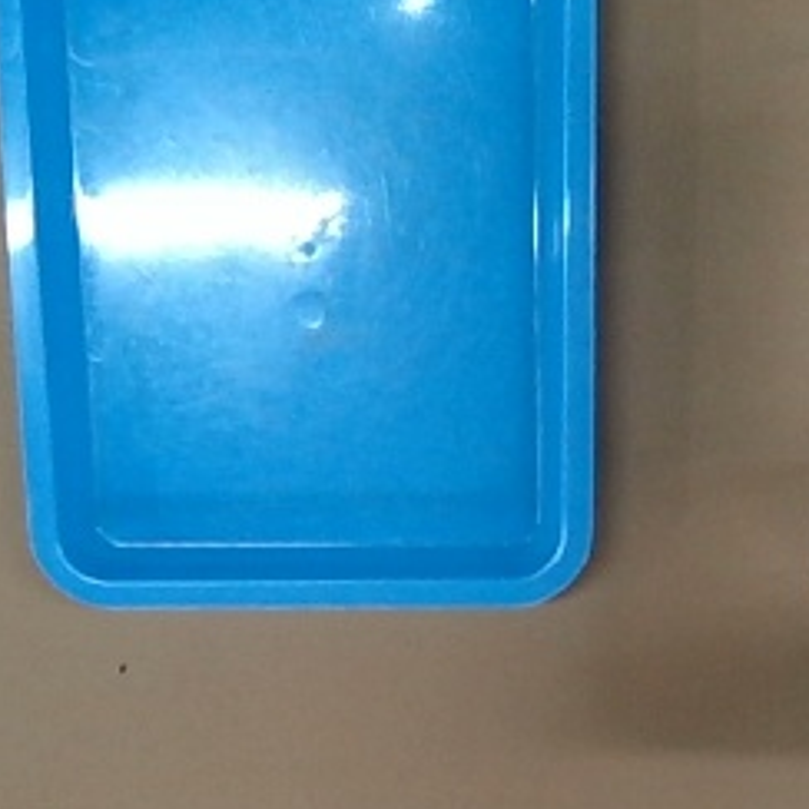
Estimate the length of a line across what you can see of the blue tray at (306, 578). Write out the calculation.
True size ≈ 26.6 cm
Opposite edges: (8, 223), (598, 223)
Apparent size = 598 - 8 = 590 px
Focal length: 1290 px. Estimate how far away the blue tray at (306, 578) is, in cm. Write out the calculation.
Distance from the camera = focal length × true size / apparent size = 1290 × 26.6 / 590 = 58.2 cm
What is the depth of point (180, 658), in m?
0.643
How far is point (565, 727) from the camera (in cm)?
64.5
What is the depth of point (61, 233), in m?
0.593
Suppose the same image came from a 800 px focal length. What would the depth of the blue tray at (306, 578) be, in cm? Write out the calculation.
Distance from the camera = focal length × true size / apparent size = 800 × 26.6 / 590 = 36.1 cm
